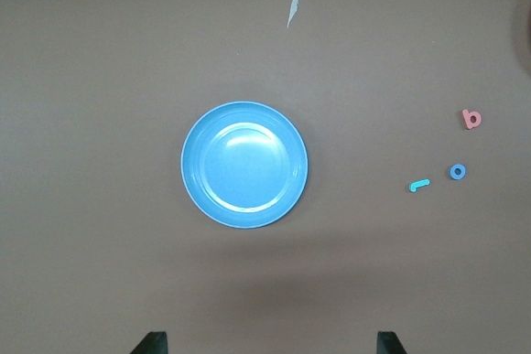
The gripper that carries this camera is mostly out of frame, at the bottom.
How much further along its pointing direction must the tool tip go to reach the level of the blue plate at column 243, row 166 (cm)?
41.7 cm.
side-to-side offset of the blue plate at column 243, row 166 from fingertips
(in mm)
Left: 74 mm.
